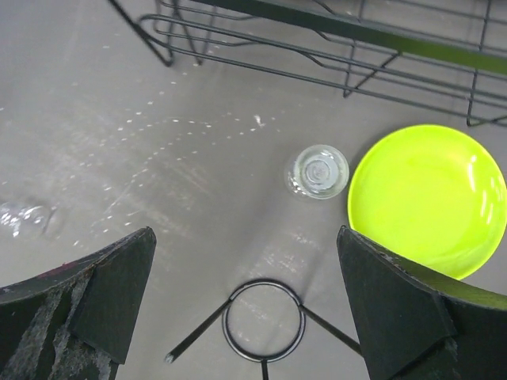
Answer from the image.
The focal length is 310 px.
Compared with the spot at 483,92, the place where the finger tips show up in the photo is lower.
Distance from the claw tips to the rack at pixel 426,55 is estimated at 0.13 metres.
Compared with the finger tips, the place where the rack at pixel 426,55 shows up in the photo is higher.
